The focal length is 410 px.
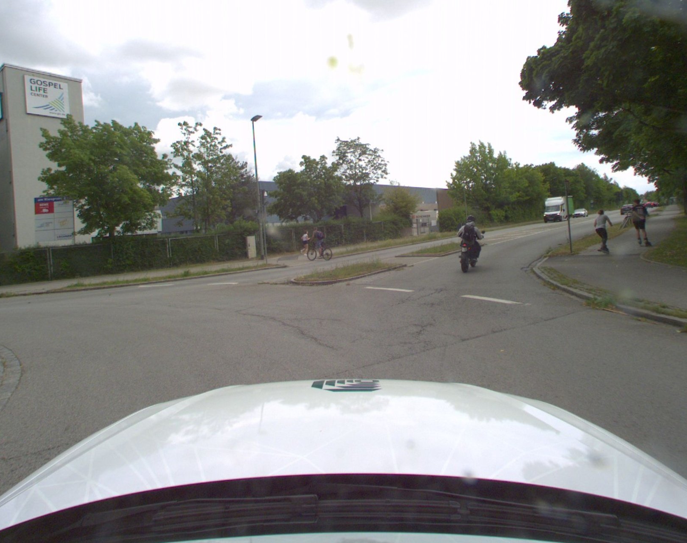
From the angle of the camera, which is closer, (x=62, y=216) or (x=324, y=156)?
(x=62, y=216)

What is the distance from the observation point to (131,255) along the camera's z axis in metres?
23.3

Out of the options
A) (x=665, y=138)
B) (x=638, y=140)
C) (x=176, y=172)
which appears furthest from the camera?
(x=176, y=172)

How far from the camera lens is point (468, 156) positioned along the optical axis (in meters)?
57.8

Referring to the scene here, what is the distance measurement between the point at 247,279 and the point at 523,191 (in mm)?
56752

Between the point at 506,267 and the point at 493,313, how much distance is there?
23.7 ft

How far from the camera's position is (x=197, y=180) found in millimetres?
25892

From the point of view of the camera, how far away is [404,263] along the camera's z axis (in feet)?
53.2

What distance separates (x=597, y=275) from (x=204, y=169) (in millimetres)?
25441

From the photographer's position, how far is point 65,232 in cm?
2217

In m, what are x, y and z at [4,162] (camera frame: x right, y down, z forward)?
(-28.72, -9.12, 33.88)

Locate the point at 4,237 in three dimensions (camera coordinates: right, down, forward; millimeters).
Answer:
(-29427, -2961, 35525)

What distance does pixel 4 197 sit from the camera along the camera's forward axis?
3474 cm

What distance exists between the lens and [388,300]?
9002mm

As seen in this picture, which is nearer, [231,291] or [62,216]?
[231,291]

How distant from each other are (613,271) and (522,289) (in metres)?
2.85

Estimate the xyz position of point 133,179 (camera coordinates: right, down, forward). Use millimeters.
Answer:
(-11372, -4931, 21875)

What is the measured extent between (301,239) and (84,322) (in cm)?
1734

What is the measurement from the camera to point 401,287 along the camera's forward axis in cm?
1092

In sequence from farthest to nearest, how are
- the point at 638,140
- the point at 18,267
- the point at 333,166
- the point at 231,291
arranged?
the point at 333,166
the point at 18,267
the point at 638,140
the point at 231,291

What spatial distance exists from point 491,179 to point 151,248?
46.5 m

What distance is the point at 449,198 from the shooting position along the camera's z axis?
66685 mm
